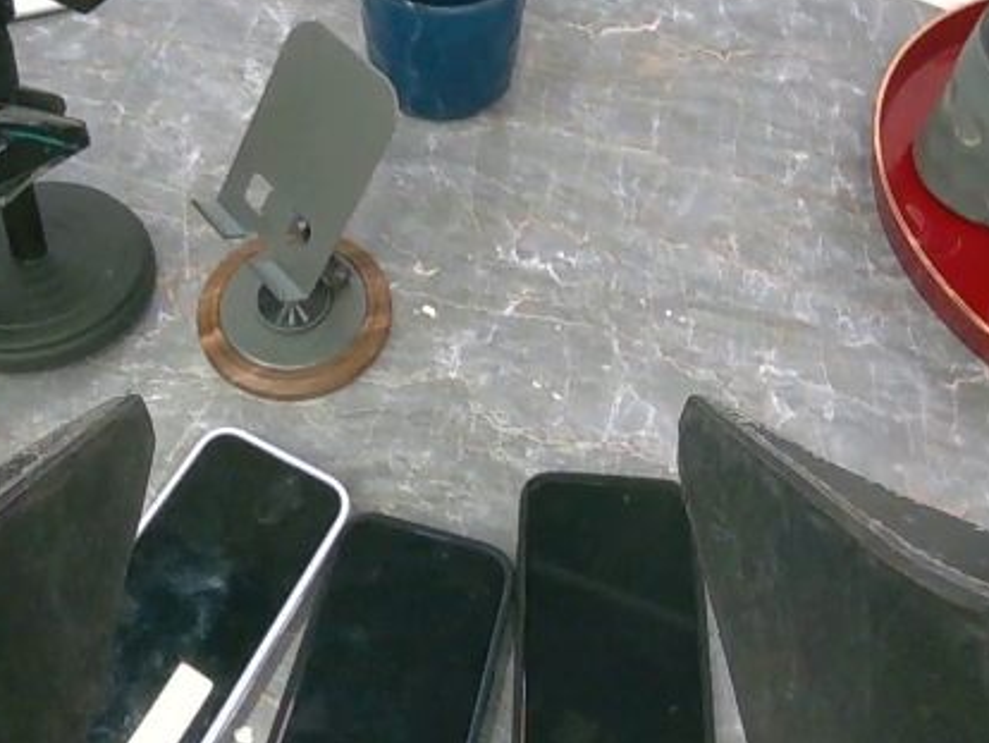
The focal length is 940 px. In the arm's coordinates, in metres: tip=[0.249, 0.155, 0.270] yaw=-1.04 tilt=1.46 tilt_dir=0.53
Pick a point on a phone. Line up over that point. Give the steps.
Phone: pixel (385, 701)
Spot straight below the gripper: (426, 707)
Error right in the picture ≈ -0.015 m
Error up in the picture ≈ 0.002 m
Picture right, in the arm's axes = (cos(yaw), sin(yaw)) = (cos(-1.04), sin(-1.04)) = (0.506, -0.862)
Picture up, in the arm's axes = (-sin(yaw), cos(yaw)) = (0.862, 0.506)
Move = error right * picture right + error up * picture up = -0.015 * (0.506, -0.862) + 0.002 * (0.862, 0.506) = (-0.006, 0.014) m
New position = tip + move = (0.249, 0.155) + (-0.006, 0.014) = (0.243, 0.169) m
Length of the move = sqrt((-0.006)^2 + 0.014^2) = 0.015 m
Lined up already (within 0.02 m)? 0.015 < 0.02, so yes
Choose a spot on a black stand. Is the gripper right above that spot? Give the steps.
Black stand: pixel (44, 283)
Spot straight below the gripper: (426, 707)
Error right in the picture ≈ -0.179 m
Error up in the picture ≈ 0.184 m
Picture right, in the arm's axes = (cos(yaw), sin(yaw)) = (cos(-1.04), sin(-1.04)) = (0.506, -0.862)
Picture up, in the arm's axes = (-sin(yaw), cos(yaw)) = (0.862, 0.506)
Move = error right * picture right + error up * picture up = -0.179 * (0.506, -0.862) + 0.184 * (0.862, 0.506) = (0.068, 0.247) m
New position = tip + move = (0.249, 0.155) + (0.068, 0.247) = (0.317, 0.402) m
Length of the move = sqrt(0.068^2 + 0.247^2) = 0.256 m
Lined up (within 0.02 m)? 0.256 >= 0.02, so no
